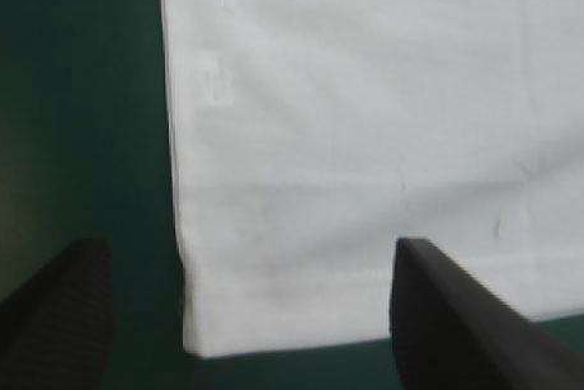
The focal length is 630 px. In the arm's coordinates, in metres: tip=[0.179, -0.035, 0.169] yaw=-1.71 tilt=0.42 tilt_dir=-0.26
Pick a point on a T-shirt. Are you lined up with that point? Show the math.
T-shirt: at (395, 73)
Spot straight below the gripper: (240, 223)
Error right in the image ≈ 0.057 m
Error up in the image ≈ 0.050 m
Image right, in the arm's axes = (cos(yaw), sin(yaw)) = (cos(-1.71), sin(-1.71)) = (-0.139, -0.990)
Image up, in the arm's axes = (-sin(yaw), cos(yaw)) = (0.990, -0.139)
Move = error right · image right + error up · image up = 0.057 · (-0.139, -0.990) + 0.050 · (0.990, -0.139) = (0.042, -0.063) m
Goal = tip + move = (0.179, -0.035) + (0.042, -0.063) = (0.221, -0.098) m
Length of the move = √(0.042² + (-0.063)²) = 0.076 m
Lined up (within 0.02 m)? 0.076 ≥ 0.02, so no
